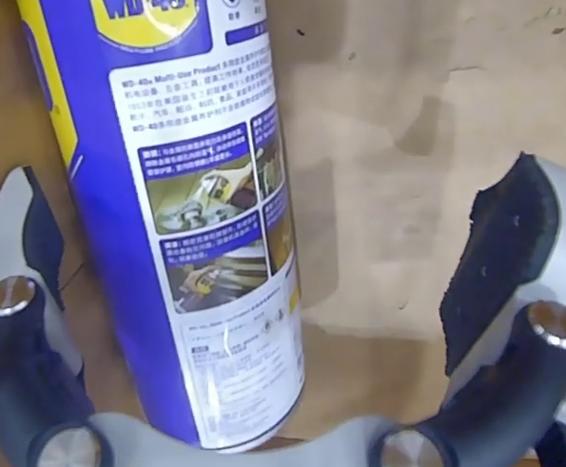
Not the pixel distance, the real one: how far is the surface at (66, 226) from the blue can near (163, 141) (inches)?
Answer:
2.1 inches
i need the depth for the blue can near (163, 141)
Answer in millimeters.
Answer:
102 millimeters
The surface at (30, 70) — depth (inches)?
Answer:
4.5 inches
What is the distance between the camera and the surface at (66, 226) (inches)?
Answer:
5.3 inches
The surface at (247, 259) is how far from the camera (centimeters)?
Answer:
12.7 centimeters
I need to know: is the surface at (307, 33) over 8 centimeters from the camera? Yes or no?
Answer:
yes
